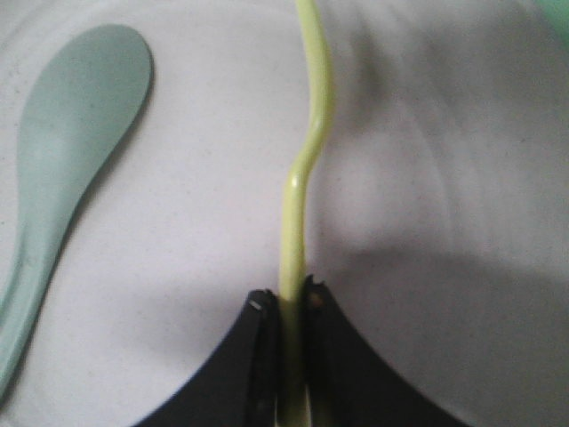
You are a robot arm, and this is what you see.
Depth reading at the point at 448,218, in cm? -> roughly 13.2 cm
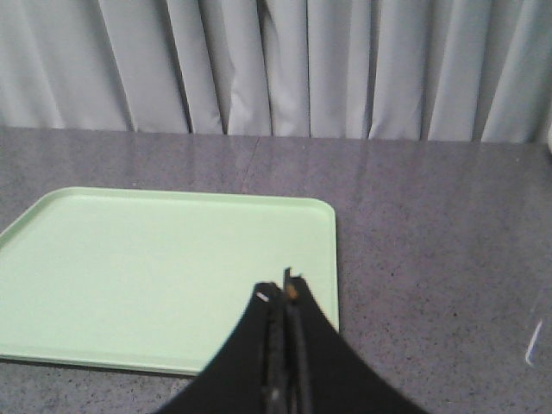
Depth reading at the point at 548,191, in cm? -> roughly 58.9 cm
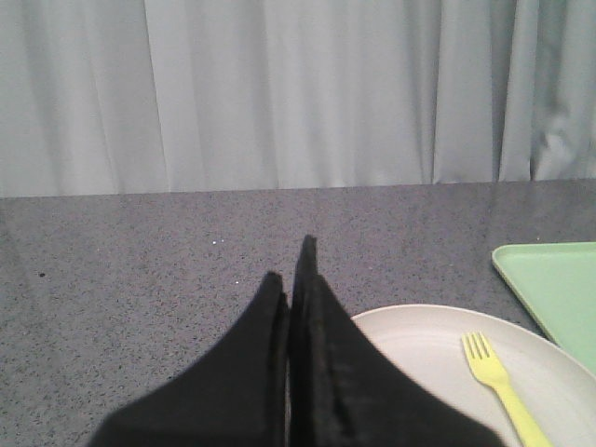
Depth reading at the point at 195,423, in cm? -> roughly 5.7 cm
